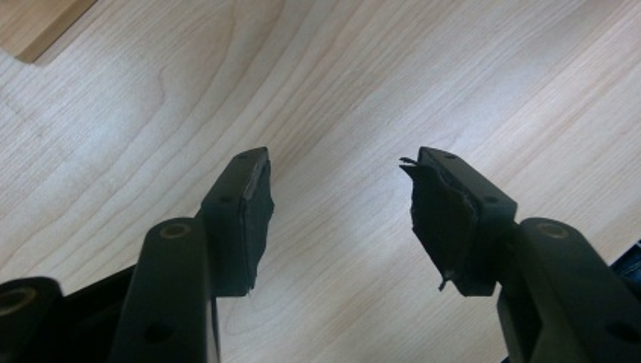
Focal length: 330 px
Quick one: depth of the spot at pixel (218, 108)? 0.176 m, roughly.
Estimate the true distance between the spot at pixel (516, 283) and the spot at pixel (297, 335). Straight line: 0.147 m.
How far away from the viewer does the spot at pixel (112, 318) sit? Depth: 0.067 m.
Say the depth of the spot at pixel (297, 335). Maybe 0.190 m.
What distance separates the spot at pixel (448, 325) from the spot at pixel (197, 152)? Roughly 0.176 m.
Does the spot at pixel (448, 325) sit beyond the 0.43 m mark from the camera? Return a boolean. false
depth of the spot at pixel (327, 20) Depth: 0.175 m.
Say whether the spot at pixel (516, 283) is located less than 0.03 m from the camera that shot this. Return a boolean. false
